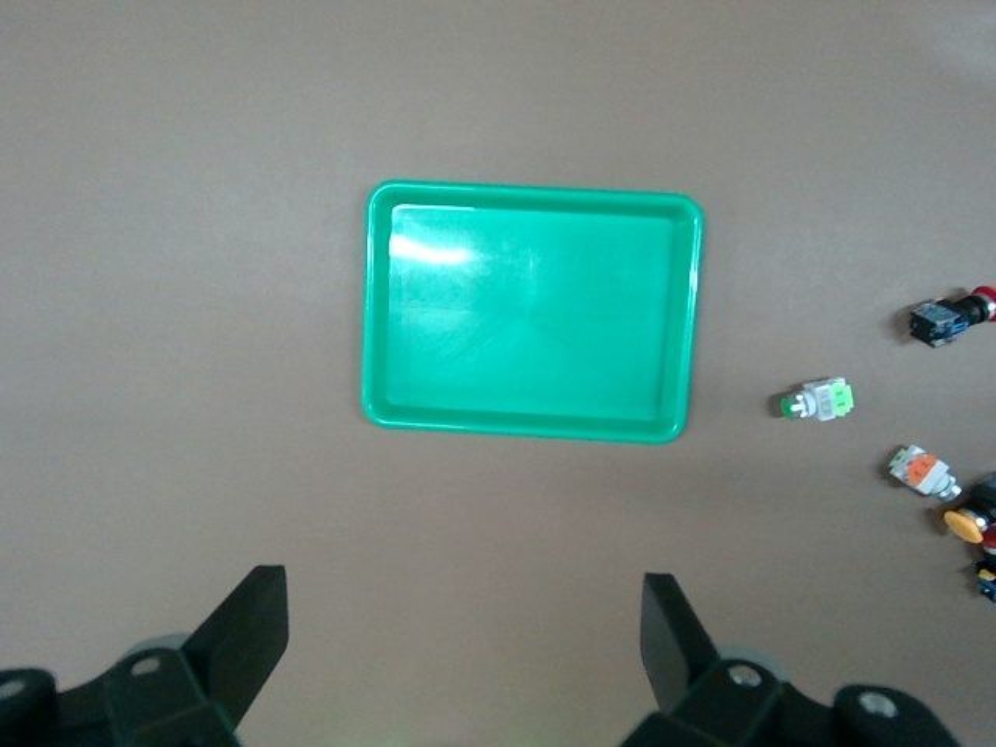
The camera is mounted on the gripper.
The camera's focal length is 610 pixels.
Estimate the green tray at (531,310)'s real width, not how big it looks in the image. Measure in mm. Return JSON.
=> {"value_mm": 339}
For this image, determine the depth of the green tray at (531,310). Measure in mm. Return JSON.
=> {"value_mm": 637}
